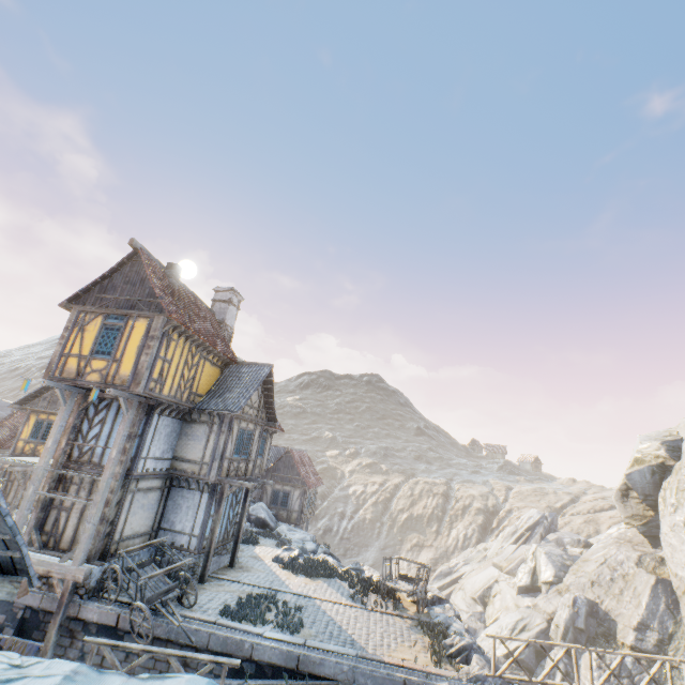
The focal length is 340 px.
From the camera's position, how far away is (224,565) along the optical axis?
16.8 m

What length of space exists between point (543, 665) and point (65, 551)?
31.4 m

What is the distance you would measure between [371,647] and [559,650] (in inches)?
911

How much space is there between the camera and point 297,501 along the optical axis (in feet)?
97.0

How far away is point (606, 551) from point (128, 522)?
37214mm

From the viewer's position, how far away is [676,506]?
2394 cm

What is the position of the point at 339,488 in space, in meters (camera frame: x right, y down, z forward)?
(-0.50, 27.07, 63.47)

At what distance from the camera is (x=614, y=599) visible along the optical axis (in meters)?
25.8

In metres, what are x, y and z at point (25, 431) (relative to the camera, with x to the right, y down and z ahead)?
(-21.18, 5.96, 22.86)

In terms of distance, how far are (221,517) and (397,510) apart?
162 ft

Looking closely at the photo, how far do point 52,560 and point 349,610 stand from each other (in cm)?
1098

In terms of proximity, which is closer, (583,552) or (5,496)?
(5,496)

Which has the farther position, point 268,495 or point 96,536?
point 268,495

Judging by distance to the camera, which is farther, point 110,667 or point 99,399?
point 99,399

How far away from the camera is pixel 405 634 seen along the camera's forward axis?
41.3 feet

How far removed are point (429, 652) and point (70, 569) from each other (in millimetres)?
12418

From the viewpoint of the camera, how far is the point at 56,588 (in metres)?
11.4

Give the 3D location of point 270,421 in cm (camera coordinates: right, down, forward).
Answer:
(-425, 463, 2016)

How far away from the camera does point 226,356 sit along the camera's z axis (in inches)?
705

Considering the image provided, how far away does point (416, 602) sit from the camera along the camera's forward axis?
14.3 meters

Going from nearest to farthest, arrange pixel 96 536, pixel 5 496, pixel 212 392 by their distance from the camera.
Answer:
pixel 96 536, pixel 212 392, pixel 5 496

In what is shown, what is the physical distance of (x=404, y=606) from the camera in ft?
49.8

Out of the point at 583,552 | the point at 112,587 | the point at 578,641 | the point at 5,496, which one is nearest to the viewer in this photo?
the point at 112,587
